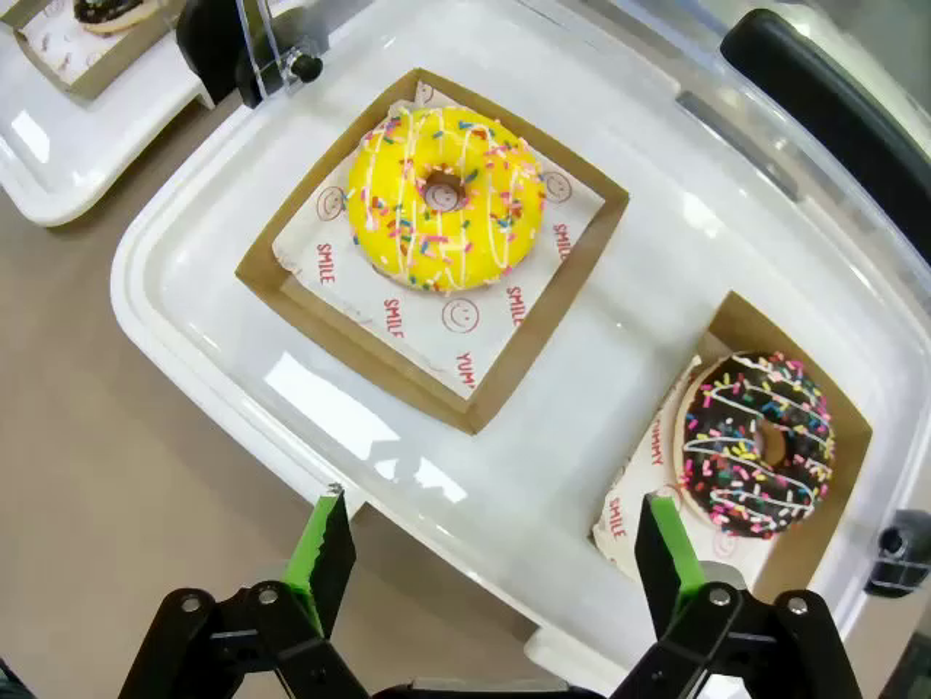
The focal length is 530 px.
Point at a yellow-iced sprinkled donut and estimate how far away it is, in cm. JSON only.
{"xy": [447, 192], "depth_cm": 24.7}
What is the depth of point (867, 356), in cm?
27.6
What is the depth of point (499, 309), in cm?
25.3
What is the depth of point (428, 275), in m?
0.226
